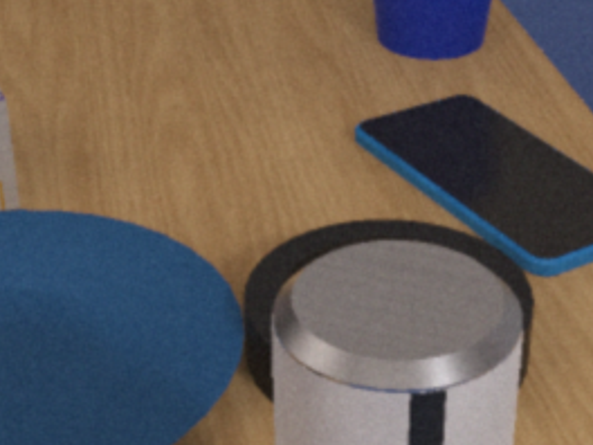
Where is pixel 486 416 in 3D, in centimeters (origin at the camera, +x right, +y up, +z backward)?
(3.9, -4.0, -28.8)

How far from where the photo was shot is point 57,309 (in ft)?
1.720

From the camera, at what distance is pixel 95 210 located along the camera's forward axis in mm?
593

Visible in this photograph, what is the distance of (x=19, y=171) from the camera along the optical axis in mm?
622

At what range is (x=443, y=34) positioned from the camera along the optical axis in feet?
2.329

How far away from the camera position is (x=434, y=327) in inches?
11.31

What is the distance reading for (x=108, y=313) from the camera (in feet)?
1.711

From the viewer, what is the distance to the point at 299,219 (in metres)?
0.585

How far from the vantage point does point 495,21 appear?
29.99 inches

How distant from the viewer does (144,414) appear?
46.0cm
